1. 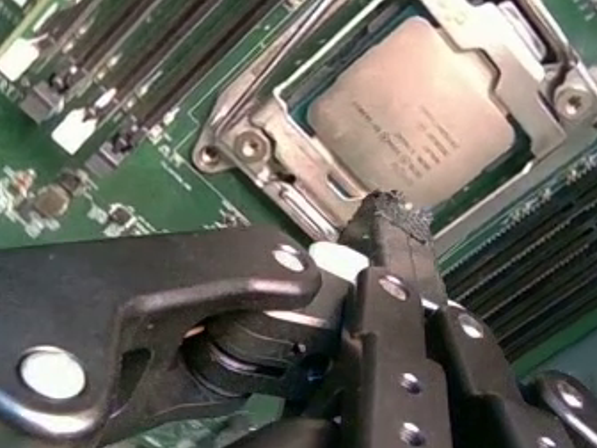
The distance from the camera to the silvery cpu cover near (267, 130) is 18 centimeters.
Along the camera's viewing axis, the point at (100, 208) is 21 centimeters out.
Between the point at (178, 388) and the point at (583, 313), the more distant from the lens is the point at (583, 313).
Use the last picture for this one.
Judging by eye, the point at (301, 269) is 11 centimeters from the camera.
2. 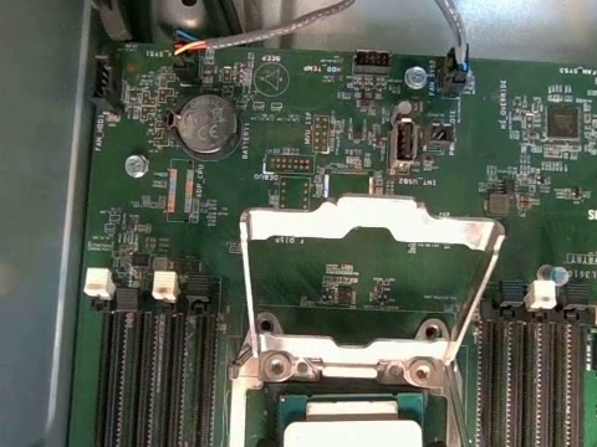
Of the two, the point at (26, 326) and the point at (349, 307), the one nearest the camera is the point at (26, 326).
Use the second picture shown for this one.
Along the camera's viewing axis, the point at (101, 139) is 17 centimeters out.
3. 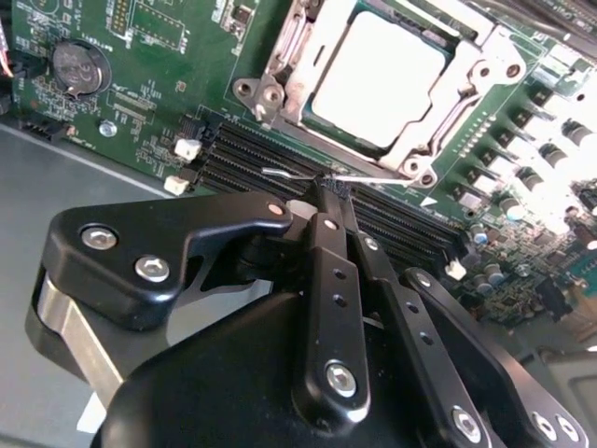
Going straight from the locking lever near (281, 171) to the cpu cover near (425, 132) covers 7 centimeters.
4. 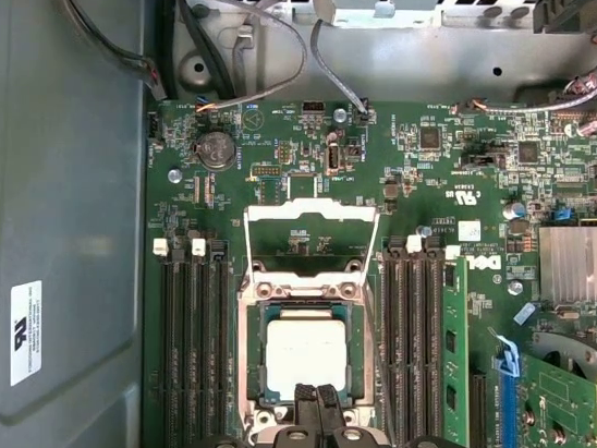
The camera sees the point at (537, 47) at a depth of 27 centimeters.
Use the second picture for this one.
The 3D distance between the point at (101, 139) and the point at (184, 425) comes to 10 centimeters.
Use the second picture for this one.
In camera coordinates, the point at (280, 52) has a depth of 18 centimeters.
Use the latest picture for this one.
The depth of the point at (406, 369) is 24 centimeters.
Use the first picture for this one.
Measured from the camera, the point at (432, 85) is 18 centimeters away.
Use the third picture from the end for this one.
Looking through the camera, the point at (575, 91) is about 17 centimeters away.
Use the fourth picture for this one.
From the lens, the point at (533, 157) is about 25 centimeters away.
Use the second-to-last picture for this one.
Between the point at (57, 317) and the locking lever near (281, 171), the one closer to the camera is the point at (57, 317).
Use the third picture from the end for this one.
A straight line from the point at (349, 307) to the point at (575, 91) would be 11 centimeters long.
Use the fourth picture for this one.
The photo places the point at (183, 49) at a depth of 26 centimeters.
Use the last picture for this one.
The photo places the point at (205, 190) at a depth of 24 centimeters.
